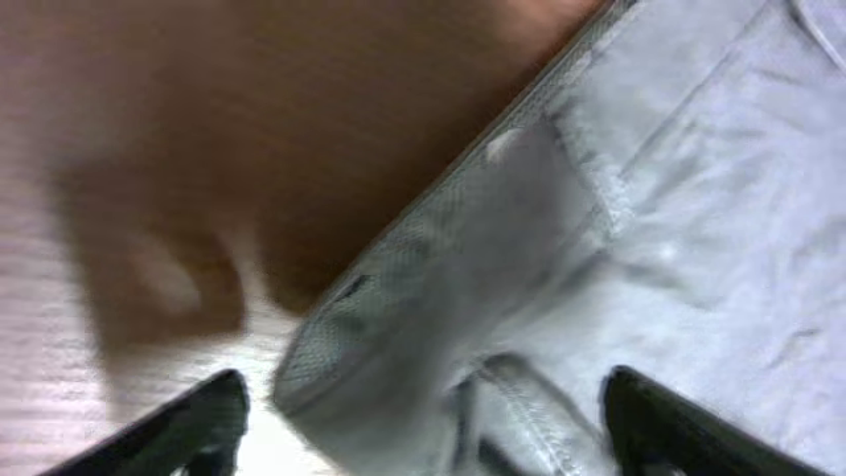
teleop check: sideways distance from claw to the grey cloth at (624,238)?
Right by 0.079 m
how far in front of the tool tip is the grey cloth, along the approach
0.080 m
